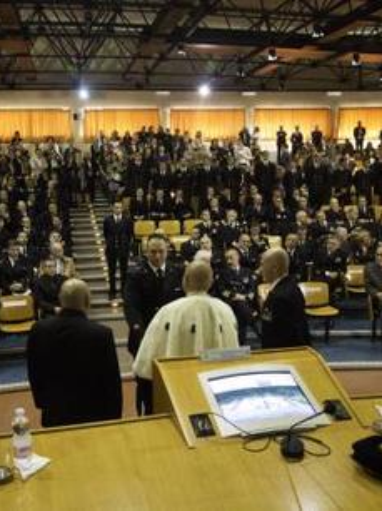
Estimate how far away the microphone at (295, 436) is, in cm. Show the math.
Edge pixels: (280, 450), (337, 409)
Actual size parallel to the image plane: about 28.7 cm
Size in pixels = sqrt((337 - 280)^2 + (450 - 409)^2) = 70 px
Focal length: about 570 px
Distance from the camera = focal length * actual size / size in pixels = 570 * 28.7 / 70 = 233.7 cm
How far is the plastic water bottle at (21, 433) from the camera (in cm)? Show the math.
Edge pixels: (20, 407), (22, 458)
Actual size parallel to the image plane: about 20.8 cm
Size in pixels = sqrt((22 - 20)^2 + (458 - 407)^2) = 51 px
Distance from the camera = focal length * actual size / size in pixels = 570 * 20.8 / 51 = 232.5 cm
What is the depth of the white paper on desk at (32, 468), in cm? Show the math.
Edge pixels: (19, 475), (49, 458)
Actual size parallel to the image plane: about 14.0 cm
Size in pixels = sqrt((49 - 19)^2 + (475 - 458)^2) = 34 px
Distance from the camera = focal length * actual size / size in pixels = 570 * 14.0 / 34 = 234.7 cm
